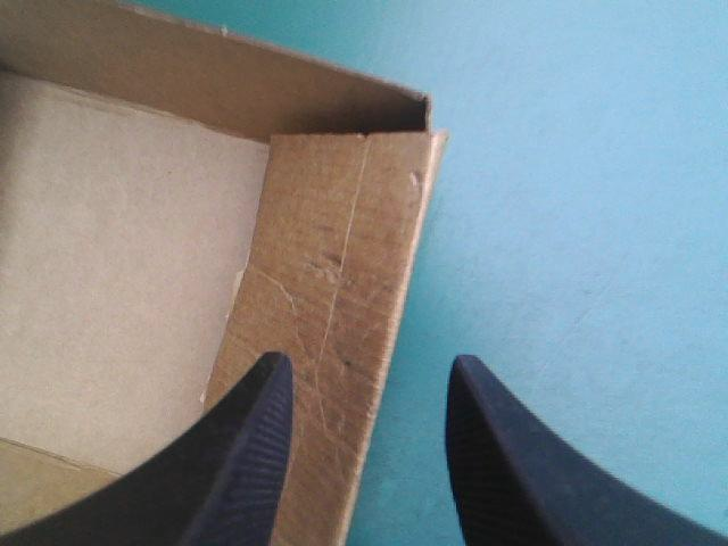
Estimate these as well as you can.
(1) Determine the axial distance between the fingertips and the box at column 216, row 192. I need it in centimetres. A rough figure will do. Answer in a sentence.
Solution: The remaining forward travel before the fingers are even with the box is 17 cm.
(2) Gripper needs to go left or right to reach the box? Answer in a sentence.
Solution: With the gripper as reference, the box sits to the left.
